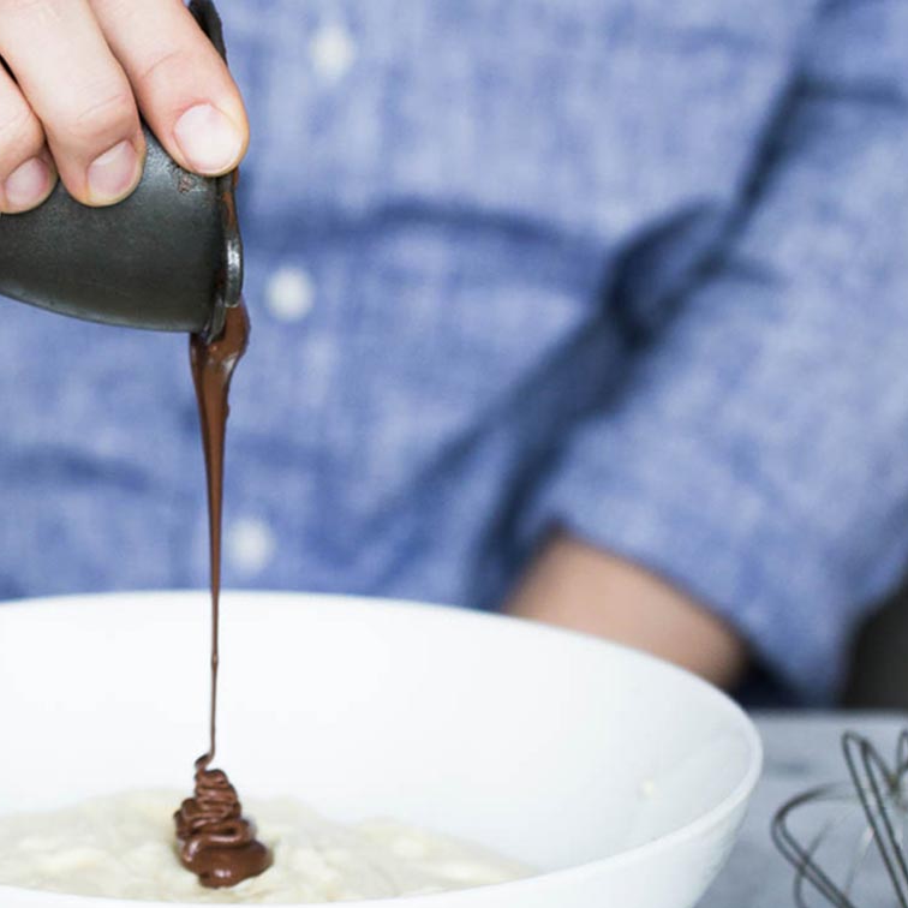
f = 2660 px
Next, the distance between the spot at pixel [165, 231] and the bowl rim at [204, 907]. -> 16.9 cm
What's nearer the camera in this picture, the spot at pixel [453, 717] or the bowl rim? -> the bowl rim
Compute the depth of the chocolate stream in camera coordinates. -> 67.9 cm
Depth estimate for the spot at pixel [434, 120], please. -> 101.5 cm
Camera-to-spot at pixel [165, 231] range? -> 63.8 cm
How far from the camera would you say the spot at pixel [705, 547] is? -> 101.4 cm
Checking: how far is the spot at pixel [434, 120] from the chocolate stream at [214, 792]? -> 40.8 cm
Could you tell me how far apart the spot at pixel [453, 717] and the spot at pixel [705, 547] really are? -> 28.8 cm
